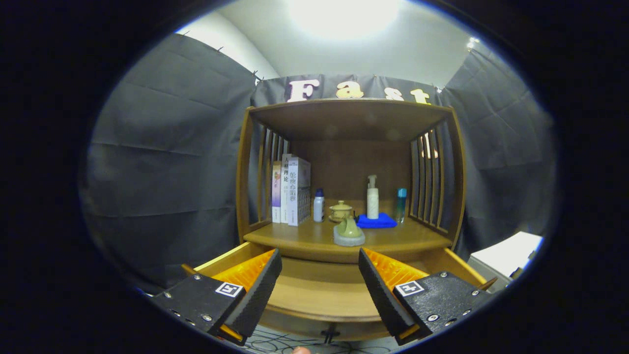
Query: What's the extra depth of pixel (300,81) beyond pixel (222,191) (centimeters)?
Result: 33.0 centimeters
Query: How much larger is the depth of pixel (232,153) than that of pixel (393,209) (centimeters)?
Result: 31.7 centimeters
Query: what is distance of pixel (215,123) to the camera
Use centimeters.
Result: 83.5 centimeters
